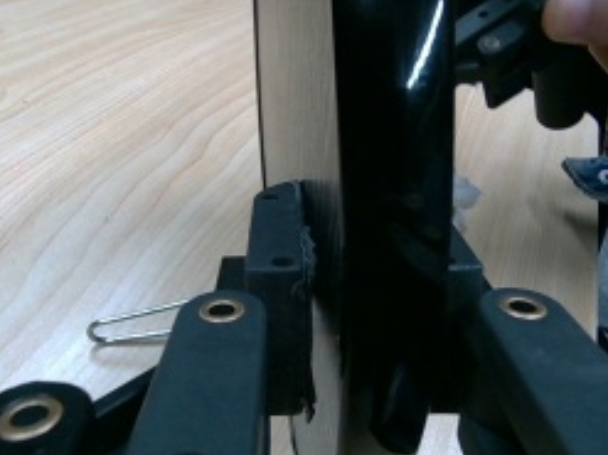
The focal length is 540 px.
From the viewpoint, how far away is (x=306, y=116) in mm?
91

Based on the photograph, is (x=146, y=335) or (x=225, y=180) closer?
(x=146, y=335)

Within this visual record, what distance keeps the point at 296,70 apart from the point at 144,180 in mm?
201

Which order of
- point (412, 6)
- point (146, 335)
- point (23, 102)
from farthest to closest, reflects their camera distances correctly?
point (23, 102)
point (146, 335)
point (412, 6)

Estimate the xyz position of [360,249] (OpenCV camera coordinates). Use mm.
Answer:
(7, 3, 71)

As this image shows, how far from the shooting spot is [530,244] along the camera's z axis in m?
0.303

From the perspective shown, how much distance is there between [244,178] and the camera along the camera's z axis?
11.83 inches

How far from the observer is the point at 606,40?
0.583ft

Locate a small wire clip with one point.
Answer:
(139, 318)

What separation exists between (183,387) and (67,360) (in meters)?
0.156

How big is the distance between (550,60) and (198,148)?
192mm

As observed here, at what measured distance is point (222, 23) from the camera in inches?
17.87

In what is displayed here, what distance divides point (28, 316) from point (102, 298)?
0.028 meters

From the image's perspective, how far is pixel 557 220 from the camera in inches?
12.85

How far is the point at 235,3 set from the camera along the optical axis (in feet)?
1.604

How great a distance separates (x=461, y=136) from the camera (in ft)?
1.257

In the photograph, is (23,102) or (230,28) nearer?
(23,102)

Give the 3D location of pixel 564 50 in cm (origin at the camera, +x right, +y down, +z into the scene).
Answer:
(9.4, -6.4, 19.3)
